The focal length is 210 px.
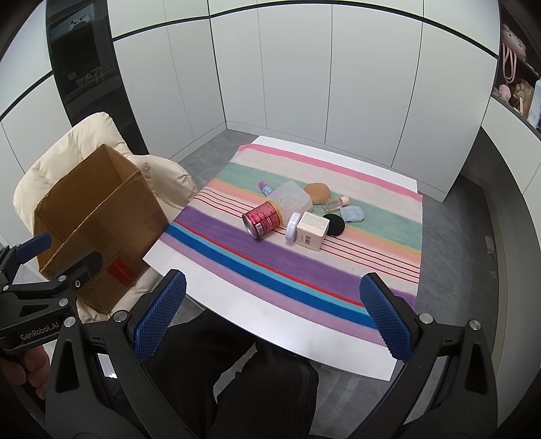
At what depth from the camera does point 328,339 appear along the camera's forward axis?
28.3 cm

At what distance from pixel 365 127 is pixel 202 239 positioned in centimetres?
110.4

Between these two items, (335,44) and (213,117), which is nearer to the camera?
(335,44)

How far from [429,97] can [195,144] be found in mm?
1613

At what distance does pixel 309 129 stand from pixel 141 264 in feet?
4.116

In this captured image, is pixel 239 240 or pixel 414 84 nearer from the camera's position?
pixel 239 240

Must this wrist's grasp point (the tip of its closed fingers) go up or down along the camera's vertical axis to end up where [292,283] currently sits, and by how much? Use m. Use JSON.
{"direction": "down", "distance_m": 0.090}

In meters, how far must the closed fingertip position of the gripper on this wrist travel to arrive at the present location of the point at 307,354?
0.241

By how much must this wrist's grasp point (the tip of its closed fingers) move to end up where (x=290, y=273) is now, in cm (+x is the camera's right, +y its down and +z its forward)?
(3.3, 7.5, 23.7)

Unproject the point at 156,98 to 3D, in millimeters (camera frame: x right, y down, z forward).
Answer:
(-725, -721, 1025)

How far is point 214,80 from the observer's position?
1351 mm

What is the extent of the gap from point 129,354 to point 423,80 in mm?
1242

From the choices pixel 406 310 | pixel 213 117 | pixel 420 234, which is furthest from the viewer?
pixel 213 117

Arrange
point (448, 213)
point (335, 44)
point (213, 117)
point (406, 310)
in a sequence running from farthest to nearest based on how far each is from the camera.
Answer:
point (213, 117) → point (448, 213) → point (335, 44) → point (406, 310)

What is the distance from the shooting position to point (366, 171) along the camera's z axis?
1.799ft

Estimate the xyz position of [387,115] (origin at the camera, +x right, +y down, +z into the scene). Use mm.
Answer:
(646, -535, 935)

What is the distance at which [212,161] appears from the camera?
1403 millimetres

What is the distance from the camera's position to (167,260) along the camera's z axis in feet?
1.283

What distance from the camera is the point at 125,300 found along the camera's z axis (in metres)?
0.377

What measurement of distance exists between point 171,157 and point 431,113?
5.521ft

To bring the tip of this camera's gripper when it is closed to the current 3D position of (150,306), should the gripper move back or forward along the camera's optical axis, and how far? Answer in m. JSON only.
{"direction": "back", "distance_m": 0.057}

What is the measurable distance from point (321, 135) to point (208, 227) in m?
1.105

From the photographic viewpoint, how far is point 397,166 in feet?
3.618

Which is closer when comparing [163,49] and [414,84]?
[414,84]

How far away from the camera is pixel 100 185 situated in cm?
45.8

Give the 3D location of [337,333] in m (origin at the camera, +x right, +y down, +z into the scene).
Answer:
(0.108, 0.198, 0.288)

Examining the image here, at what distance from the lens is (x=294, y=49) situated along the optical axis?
0.939m
